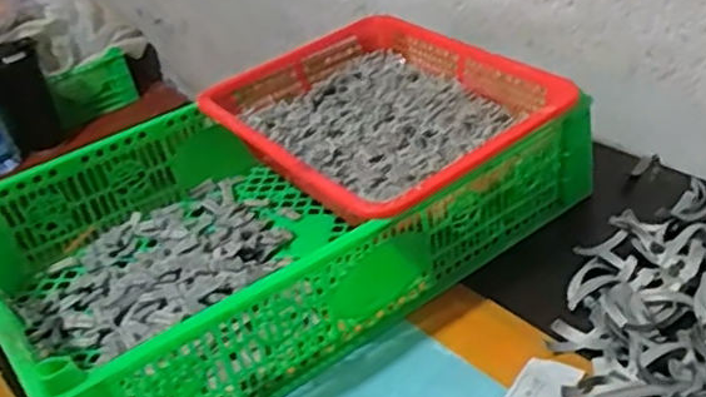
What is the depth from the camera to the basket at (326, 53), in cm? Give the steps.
Opposite edges: (197, 103), (579, 91)
True span parallel to the image plane ≈ 35.1 cm
Apparent span = √((579 - 197)² + (103 - 91)²) = 382 px
Focal length ≈ 770 px
Depth = focal length × true span / apparent span = 770 × 35.1 / 382 = 70.8 cm
